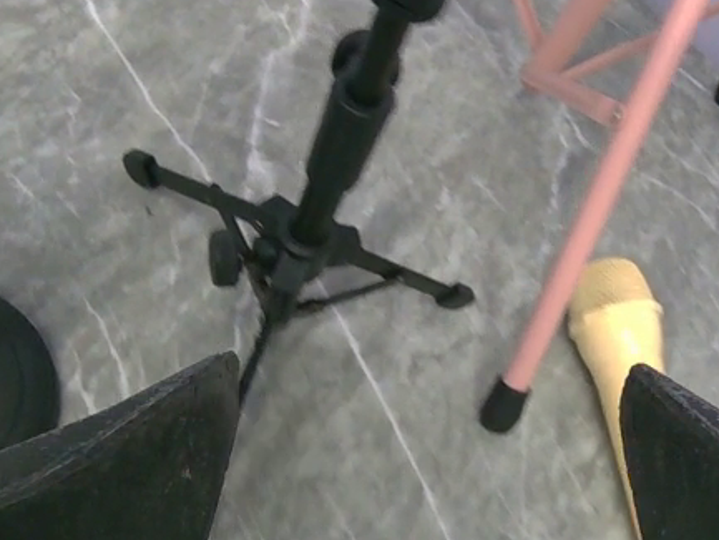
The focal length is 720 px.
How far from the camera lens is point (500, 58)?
18.85 inches

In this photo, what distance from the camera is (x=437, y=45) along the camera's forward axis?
46.6 cm

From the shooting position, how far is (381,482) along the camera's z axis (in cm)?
32.1

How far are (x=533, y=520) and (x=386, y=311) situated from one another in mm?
124

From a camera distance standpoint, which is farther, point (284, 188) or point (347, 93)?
point (284, 188)

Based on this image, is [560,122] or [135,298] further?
[560,122]

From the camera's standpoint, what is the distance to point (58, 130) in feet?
1.188

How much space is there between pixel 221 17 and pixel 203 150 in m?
0.095

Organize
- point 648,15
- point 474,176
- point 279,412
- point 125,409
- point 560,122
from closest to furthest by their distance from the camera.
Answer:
point 125,409, point 279,412, point 474,176, point 560,122, point 648,15

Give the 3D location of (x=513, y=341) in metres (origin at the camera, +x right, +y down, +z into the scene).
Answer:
(0.083, 0.038, 0.375)

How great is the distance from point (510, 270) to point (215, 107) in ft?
0.595

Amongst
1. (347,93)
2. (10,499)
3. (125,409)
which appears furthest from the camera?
(347,93)

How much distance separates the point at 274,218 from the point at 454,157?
0.183 m

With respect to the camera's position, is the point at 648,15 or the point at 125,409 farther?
the point at 648,15

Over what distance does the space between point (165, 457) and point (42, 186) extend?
26.4 centimetres

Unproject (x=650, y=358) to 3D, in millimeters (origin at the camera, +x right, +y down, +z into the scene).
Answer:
(146, 44, 344)

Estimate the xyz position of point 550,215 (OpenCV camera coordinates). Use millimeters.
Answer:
(116, -33, 425)

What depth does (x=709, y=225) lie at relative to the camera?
46.1 centimetres

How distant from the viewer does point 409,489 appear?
32.2 cm

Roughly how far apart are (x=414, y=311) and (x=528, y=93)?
19.2 centimetres

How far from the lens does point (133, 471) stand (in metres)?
0.106

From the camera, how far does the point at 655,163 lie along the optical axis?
0.474 m

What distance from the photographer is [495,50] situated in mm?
481
